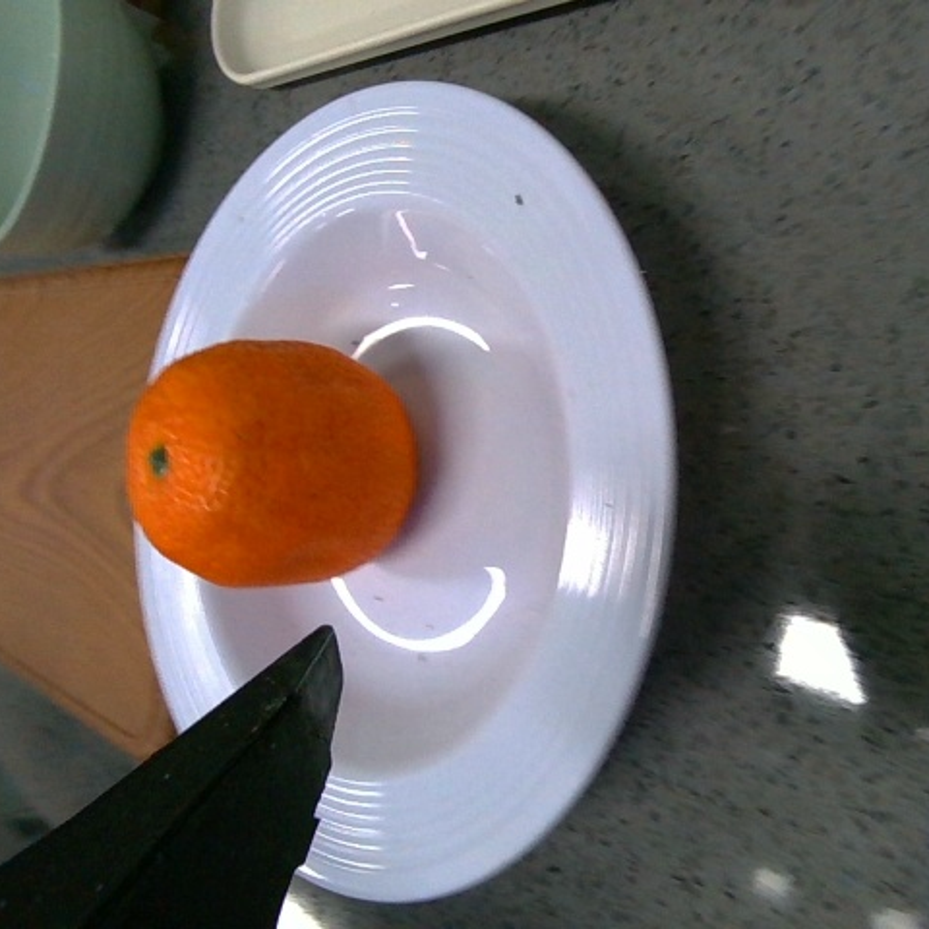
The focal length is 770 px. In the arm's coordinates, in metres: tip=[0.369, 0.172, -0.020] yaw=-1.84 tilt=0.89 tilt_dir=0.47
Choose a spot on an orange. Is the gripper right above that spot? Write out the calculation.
Orange: pixel (273, 449)
Where the gripper would land: (860, 609)
Offset right in the image ≈ -0.121 m
Offset up in the image ≈ 0.035 m
Image right, in the arm's axes = (cos(yaw), sin(yaw)) = (cos(-1.84), sin(-1.84)) = (-0.266, -0.964)
Image up, in the arm's axes = (-sin(yaw), cos(yaw)) = (0.964, -0.266)
Move = offset right × image right + offset up × image up = -0.121 × (-0.266, -0.964) + 0.035 × (0.964, -0.266) = (0.066, 0.107) m
Goal = tip + move = (0.369, 0.172) + (0.066, 0.107) = (0.435, 0.279) m
Length of the move = √(0.066² + 0.107²) = 0.126 m
Lined up (within 0.02 m)? 0.126 ≥ 0.02, so no
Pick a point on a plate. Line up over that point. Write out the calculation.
Plate: pixel (415, 231)
Where the gripper would land: (860, 609)
Offset right in the image ≈ -0.117 m
Offset up in the image ≈ 0.103 m
Image right, in the arm's axes = (cos(yaw), sin(yaw)) = (cos(-1.84), sin(-1.84)) = (-0.266, -0.964)
Image up, in the arm's axes = (-sin(yaw), cos(yaw)) = (0.964, -0.266)
Move = offset right × image right + offset up × image up = -0.117 × (-0.266, -0.964) + 0.103 × (0.964, -0.266) = (0.130, 0.085) m
Goal = tip + move = (0.369, 0.172) + (0.130, 0.085) = (0.499, 0.257) m
Length of the move = √(0.130² + 0.085²) = 0.155 m
Lined up before moving (within 0.02 m)? 0.155 ≥ 0.02, so no
